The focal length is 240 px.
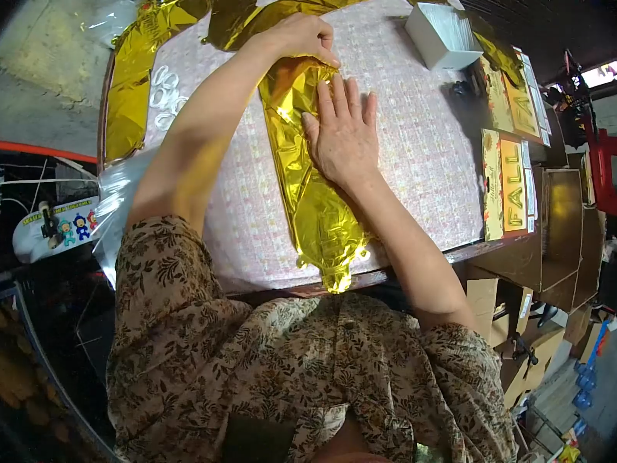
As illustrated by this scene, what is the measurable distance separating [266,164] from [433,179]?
26.2 centimetres

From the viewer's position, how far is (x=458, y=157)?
33.0cm

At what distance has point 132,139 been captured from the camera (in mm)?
325

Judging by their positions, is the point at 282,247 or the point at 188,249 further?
the point at 282,247

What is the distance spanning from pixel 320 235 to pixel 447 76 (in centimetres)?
37.9

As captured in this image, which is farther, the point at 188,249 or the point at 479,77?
the point at 479,77

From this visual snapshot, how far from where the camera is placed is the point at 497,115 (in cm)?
26.9

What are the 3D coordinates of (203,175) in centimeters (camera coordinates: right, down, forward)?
(-9.9, -5.3, 20.4)

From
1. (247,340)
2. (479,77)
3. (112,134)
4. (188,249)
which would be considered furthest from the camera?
(112,134)

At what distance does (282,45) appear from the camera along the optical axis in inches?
9.13

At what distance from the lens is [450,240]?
34.1 cm

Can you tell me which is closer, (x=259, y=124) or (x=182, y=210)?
(x=182, y=210)

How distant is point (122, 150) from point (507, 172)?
28.47 inches

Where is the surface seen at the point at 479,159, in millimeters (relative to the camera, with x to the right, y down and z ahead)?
(300, -126, 325)

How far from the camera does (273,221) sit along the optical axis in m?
0.343

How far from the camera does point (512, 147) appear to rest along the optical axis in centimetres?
30.5

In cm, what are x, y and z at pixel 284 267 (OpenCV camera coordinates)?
(-3.4, 5.3, 34.4)

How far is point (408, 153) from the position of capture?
33.2cm

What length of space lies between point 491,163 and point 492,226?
11.0 cm

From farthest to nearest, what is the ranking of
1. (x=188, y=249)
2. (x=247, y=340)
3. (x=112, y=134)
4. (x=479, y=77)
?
1. (x=112, y=134)
2. (x=479, y=77)
3. (x=247, y=340)
4. (x=188, y=249)

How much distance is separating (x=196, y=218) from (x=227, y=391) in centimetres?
16.3

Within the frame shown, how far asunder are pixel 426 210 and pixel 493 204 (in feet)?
0.473

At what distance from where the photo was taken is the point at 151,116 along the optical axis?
0.322 m
